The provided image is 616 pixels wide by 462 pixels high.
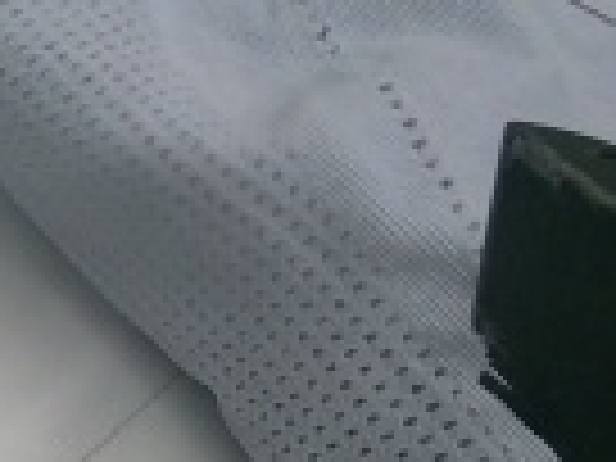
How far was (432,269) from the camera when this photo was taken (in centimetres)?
18.1

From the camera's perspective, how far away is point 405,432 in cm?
17.8

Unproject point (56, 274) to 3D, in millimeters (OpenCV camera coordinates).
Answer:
(-51, 9, 194)

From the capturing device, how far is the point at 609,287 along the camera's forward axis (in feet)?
0.32

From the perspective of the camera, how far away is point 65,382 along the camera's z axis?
182 mm

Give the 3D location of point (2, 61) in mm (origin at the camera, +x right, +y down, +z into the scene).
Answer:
(-58, -32, 180)

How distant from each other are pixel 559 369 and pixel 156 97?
0.10 meters

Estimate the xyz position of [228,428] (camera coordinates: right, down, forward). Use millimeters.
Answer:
(-16, 39, 193)

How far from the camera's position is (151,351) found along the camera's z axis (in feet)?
0.64

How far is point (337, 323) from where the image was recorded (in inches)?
7.11

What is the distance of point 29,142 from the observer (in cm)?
18.3

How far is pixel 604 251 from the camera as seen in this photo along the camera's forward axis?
0.320 feet

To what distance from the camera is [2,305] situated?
18.4cm

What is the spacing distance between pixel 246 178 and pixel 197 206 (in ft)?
0.03
